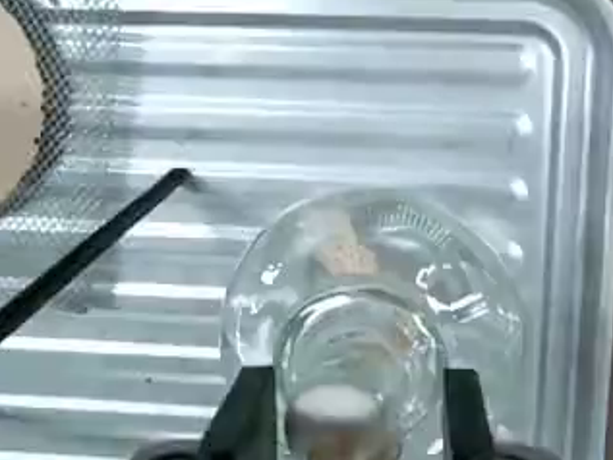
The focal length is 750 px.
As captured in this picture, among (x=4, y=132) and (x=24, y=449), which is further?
(x=24, y=449)

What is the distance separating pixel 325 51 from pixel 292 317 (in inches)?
3.46

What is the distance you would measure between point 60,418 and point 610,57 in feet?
0.691

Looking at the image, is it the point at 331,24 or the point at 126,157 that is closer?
the point at 331,24

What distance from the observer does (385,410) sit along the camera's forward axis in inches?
5.69

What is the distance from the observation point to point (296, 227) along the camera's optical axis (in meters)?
0.222

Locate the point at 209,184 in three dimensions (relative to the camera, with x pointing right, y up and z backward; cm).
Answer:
(-3.0, 1.5, -24.1)

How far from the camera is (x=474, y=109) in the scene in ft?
0.723

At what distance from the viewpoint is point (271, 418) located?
0.494 feet

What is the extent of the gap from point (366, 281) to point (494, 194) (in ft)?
0.188

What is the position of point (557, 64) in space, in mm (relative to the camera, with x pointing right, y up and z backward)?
(74, 49, -213)

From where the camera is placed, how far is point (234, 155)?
23.7 cm

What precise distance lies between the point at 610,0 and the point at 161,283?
0.163 m

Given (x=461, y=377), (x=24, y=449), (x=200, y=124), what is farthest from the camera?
(x=24, y=449)

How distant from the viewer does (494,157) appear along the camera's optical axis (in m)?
0.222

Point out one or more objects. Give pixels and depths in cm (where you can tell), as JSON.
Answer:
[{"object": "black wire tripod", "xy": [49, 281]}, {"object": "ribbed silver tray", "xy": [554, 76], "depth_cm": 21.4}, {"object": "alcohol lamp", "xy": [349, 337], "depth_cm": 16.3}]

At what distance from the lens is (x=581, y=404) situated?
22.8 centimetres

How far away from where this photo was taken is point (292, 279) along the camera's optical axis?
208 millimetres
